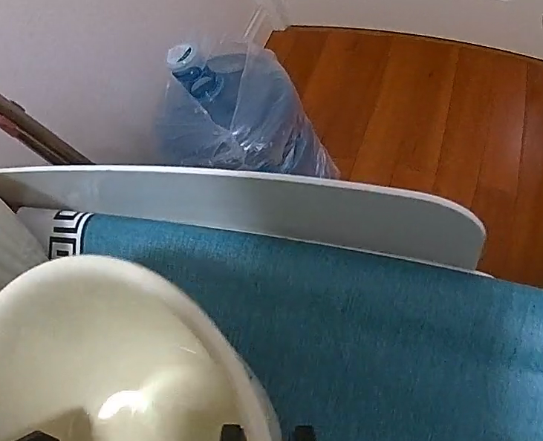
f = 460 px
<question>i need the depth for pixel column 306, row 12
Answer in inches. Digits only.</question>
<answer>50.0</answer>
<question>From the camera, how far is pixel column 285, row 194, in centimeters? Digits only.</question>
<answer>14.2</answer>
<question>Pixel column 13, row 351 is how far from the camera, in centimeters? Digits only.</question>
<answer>12.8</answer>
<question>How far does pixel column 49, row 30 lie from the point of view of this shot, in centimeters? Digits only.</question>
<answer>67.9</answer>
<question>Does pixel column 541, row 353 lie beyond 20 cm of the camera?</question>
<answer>no</answer>
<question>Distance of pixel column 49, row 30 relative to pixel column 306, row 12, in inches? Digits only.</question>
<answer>31.7</answer>
